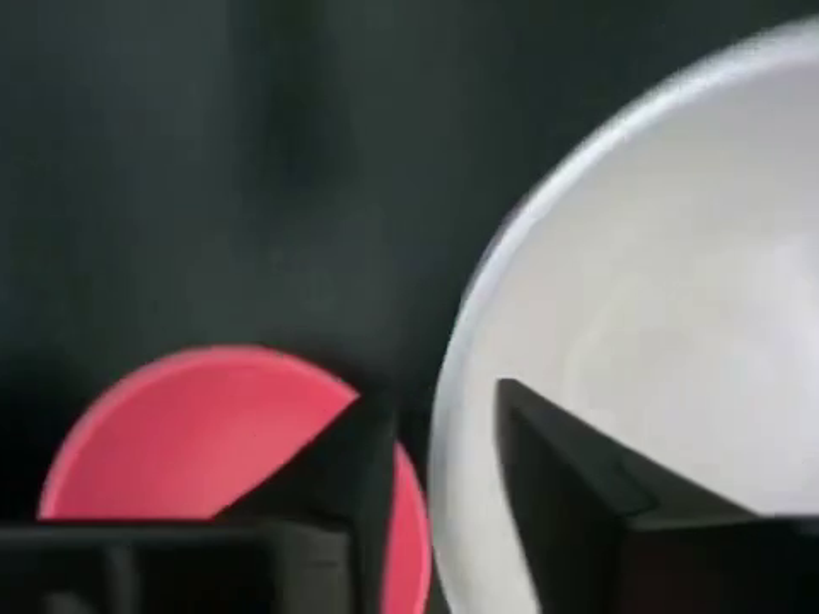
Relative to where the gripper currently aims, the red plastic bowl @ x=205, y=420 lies 0.10 metres to the left and 0.07 metres down.
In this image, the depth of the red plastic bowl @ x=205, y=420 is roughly 0.24 metres.
